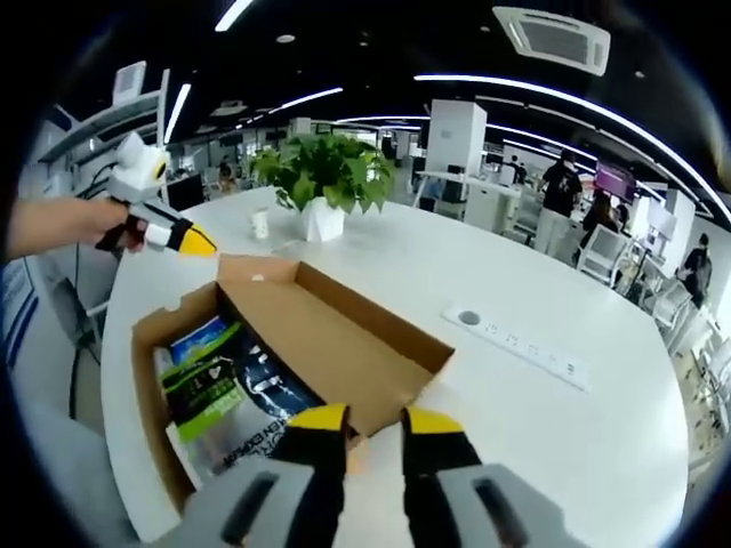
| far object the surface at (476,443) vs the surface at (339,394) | surface at (476,443) |
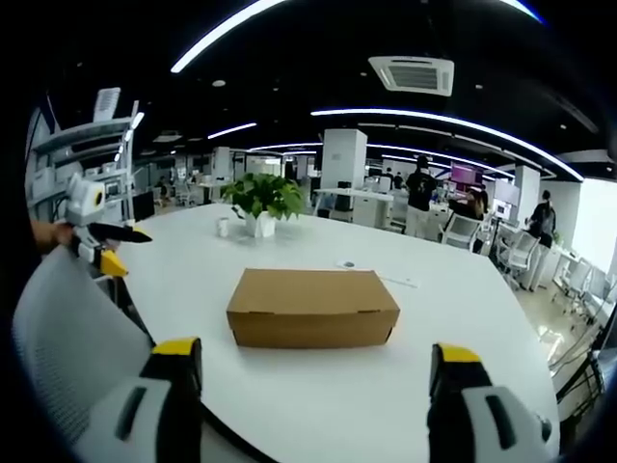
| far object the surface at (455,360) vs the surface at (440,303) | surface at (440,303) |
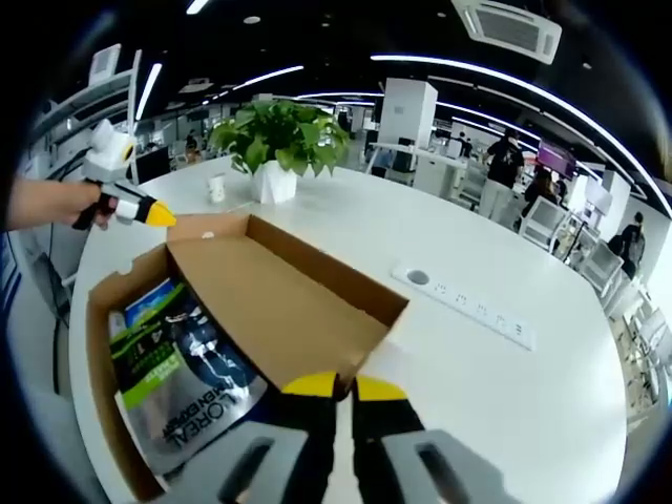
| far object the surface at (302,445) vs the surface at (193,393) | surface at (193,393) |
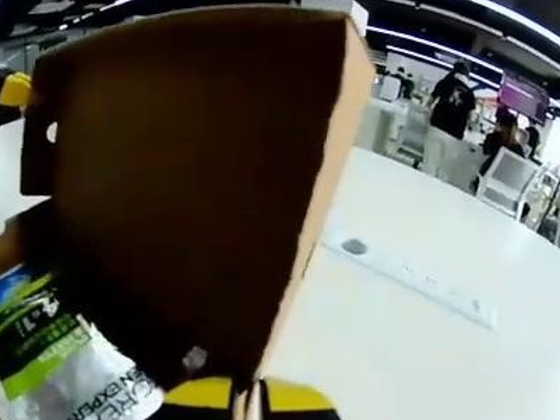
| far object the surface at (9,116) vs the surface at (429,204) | surface at (9,116) |
